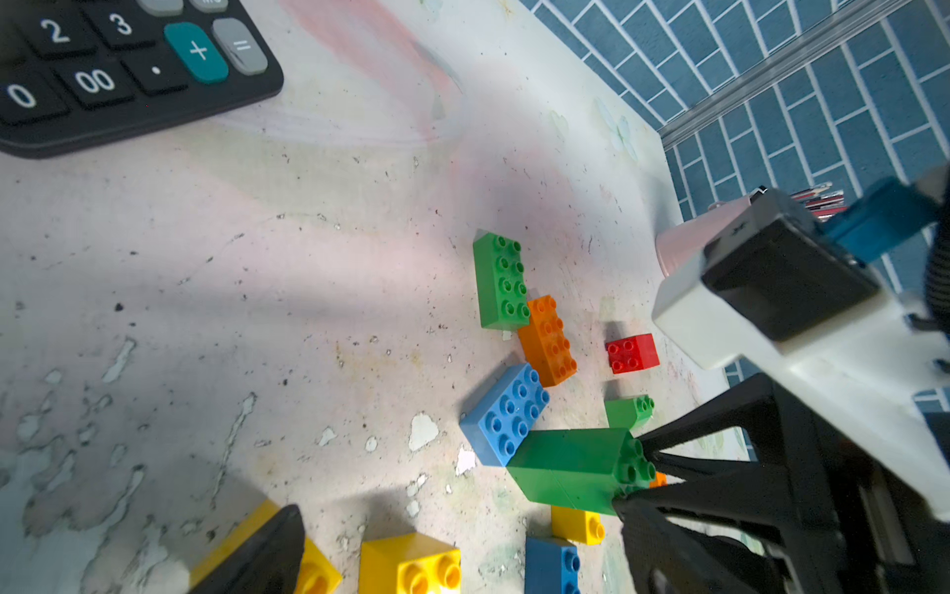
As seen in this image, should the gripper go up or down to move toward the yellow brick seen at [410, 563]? Down.
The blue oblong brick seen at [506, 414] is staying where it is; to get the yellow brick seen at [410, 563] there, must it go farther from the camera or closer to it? Farther.
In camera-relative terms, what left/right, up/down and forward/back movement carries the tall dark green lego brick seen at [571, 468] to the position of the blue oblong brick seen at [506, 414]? 3.3 cm left, 2.2 cm up, 2.1 cm forward.
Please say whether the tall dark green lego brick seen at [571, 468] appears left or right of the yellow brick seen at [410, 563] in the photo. Right.
